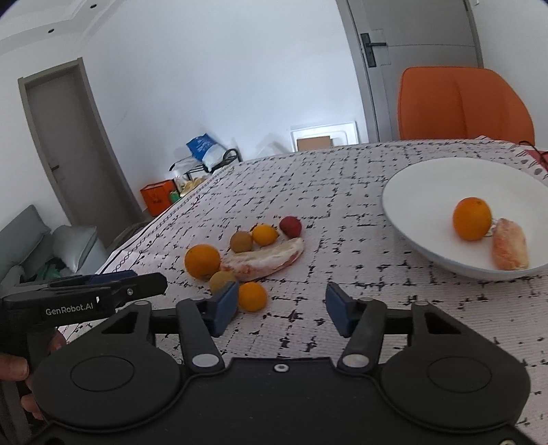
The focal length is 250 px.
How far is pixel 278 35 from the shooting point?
134.8cm

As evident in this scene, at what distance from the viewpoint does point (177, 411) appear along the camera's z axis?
38mm

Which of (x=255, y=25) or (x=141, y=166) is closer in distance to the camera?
(x=255, y=25)

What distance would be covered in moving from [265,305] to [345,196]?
175 millimetres

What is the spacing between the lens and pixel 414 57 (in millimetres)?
1151

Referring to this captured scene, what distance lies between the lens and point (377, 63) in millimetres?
1263

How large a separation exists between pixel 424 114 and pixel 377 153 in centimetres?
31.5

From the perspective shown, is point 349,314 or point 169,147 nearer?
point 349,314

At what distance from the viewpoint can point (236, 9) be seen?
50.55 inches

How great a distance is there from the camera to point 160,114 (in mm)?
1957

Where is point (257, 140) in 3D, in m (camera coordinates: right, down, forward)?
(-0.184, -0.650, 1.870)

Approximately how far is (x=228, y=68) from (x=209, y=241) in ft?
5.726

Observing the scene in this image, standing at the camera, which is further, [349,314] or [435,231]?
[435,231]

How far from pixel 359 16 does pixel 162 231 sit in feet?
5.318

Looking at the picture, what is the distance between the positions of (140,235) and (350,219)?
35.0cm

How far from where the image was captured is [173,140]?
2086 mm

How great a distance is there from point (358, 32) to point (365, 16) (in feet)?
0.410

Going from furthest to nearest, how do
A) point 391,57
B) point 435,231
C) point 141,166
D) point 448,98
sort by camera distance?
1. point 141,166
2. point 391,57
3. point 448,98
4. point 435,231

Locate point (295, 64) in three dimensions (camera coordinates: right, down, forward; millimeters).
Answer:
(93, -1063, 1444)

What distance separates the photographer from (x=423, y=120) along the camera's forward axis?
0.571m

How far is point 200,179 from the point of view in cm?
201.3

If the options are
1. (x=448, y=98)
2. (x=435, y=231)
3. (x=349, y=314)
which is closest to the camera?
(x=349, y=314)

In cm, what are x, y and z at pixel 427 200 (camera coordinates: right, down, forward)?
(16.0, -2.8, 24.6)
